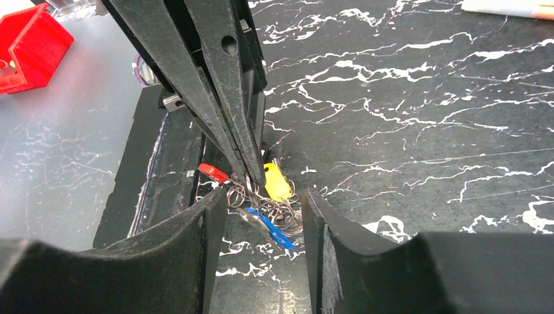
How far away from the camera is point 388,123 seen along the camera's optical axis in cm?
30.6

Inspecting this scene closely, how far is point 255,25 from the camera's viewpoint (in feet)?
1.518

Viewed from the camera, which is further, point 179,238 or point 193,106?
point 193,106

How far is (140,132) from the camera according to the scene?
408 mm

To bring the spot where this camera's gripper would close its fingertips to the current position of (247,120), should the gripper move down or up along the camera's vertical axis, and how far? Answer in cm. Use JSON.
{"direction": "up", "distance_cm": 4.0}

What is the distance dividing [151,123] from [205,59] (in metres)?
0.301

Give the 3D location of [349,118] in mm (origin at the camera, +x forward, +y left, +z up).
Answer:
(323, -83, 48)

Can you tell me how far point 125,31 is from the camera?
14.7cm

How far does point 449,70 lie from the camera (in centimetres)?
32.0

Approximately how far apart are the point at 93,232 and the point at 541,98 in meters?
0.508

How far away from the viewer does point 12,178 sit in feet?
1.448

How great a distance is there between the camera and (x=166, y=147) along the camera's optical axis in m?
0.381

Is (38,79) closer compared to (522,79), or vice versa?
(522,79)

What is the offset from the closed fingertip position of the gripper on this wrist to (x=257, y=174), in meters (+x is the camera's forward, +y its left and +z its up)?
(0.013, 0.003, 0.009)

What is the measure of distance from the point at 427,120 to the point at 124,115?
0.422 m

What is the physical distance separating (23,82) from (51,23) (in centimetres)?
14.0

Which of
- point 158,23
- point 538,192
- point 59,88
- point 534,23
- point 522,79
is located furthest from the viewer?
point 59,88

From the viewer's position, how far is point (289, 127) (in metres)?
0.341

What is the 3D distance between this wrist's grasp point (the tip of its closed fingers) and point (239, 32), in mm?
93

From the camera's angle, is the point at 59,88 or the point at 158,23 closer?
the point at 158,23

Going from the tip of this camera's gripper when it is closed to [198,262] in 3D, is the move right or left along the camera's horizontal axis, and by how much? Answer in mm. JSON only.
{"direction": "left", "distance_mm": 18}

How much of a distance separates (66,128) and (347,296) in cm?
55.3

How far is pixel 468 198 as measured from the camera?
248 millimetres

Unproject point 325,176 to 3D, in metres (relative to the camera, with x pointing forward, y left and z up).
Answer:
(0.296, -0.049, -0.017)

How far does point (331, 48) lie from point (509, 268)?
39.7 centimetres

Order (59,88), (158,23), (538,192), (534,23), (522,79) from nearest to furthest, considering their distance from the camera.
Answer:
1. (158,23)
2. (538,192)
3. (522,79)
4. (534,23)
5. (59,88)

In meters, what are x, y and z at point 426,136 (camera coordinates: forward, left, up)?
(0.288, -0.152, 0.024)
